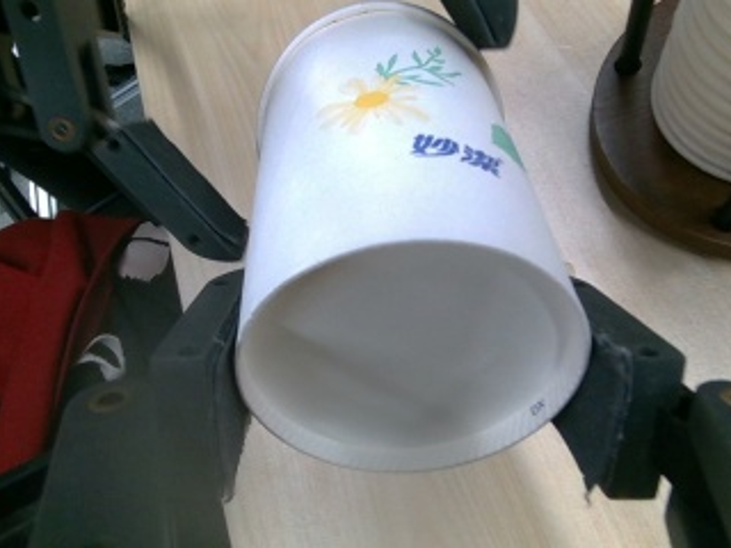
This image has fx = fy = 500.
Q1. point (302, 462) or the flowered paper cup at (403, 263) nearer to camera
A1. flowered paper cup at (403, 263)

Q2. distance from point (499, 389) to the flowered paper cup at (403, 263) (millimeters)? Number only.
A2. 28

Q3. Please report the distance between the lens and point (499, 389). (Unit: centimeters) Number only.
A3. 7.3

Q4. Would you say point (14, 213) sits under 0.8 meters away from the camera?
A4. No.

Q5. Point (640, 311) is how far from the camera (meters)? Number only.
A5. 0.164

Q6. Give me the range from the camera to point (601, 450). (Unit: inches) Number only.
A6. 2.8

